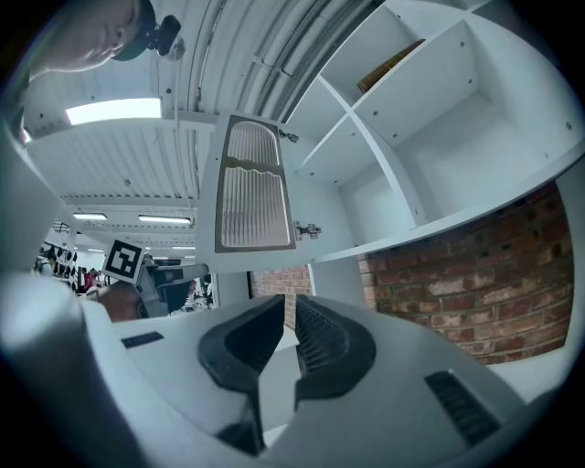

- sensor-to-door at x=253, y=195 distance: 386 millimeters
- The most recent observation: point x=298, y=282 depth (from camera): 1001 millimeters
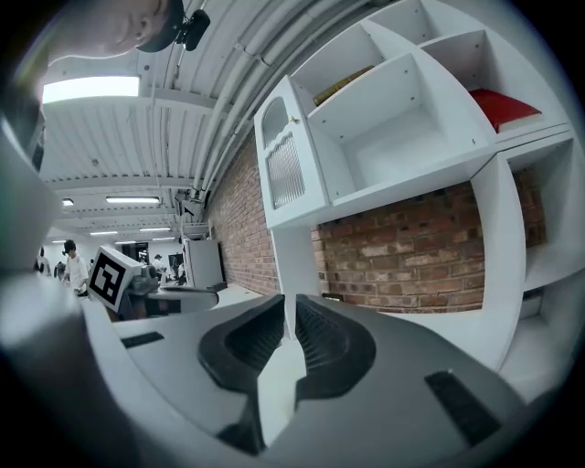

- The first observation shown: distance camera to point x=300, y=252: 394 millimeters
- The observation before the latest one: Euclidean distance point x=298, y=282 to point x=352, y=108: 1018 millimeters
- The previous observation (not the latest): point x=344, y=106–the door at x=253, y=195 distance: 352 millimeters
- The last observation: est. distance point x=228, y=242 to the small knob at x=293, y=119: 1875 millimeters
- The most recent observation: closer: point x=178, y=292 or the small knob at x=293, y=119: point x=178, y=292
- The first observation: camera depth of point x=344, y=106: 274 millimeters
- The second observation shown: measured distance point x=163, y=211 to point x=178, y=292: 4523 millimeters
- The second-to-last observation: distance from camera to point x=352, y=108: 259 millimeters
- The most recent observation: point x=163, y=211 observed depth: 3032 millimeters
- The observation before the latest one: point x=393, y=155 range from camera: 299 millimeters
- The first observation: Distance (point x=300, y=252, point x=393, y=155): 377 millimeters
